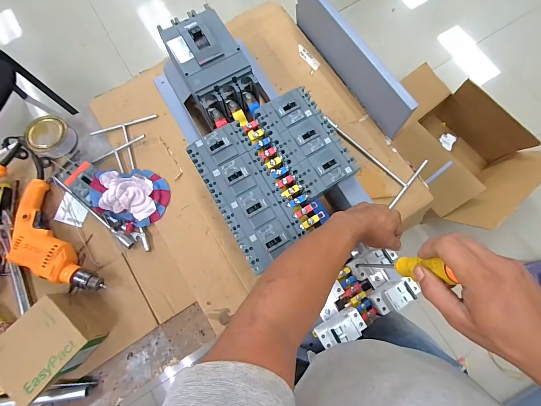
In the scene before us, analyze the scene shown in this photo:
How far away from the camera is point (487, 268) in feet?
0.841

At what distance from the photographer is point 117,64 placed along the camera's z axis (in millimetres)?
1584

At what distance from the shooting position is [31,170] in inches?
29.05

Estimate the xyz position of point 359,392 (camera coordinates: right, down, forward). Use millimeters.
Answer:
(93, 198, 293)

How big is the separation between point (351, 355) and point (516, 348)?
18.7cm

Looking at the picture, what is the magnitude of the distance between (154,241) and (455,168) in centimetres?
114.6

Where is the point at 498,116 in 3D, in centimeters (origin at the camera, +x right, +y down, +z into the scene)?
(93.9, -35.7, 115.6)

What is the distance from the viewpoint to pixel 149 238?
0.701 m

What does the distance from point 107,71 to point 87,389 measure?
1.562 meters

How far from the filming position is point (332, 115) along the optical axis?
30.80 inches

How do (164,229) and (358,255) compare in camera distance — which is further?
(164,229)

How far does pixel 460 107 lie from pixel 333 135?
1.051 metres

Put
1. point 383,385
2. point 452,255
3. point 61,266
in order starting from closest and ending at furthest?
1. point 452,255
2. point 383,385
3. point 61,266

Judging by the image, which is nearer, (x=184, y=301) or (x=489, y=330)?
(x=489, y=330)

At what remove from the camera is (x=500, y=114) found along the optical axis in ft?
3.747

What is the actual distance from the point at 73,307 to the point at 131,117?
50.5 centimetres

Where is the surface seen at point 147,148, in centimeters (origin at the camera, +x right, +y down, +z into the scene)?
(-32.9, -14.7, 75.1)

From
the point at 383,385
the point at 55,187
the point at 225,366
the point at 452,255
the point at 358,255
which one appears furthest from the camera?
the point at 55,187

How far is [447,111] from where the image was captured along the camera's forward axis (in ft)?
4.494

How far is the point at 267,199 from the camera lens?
1.803 ft

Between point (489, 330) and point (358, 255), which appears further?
point (358, 255)

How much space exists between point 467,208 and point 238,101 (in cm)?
101.2

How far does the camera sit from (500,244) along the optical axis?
1.446 metres
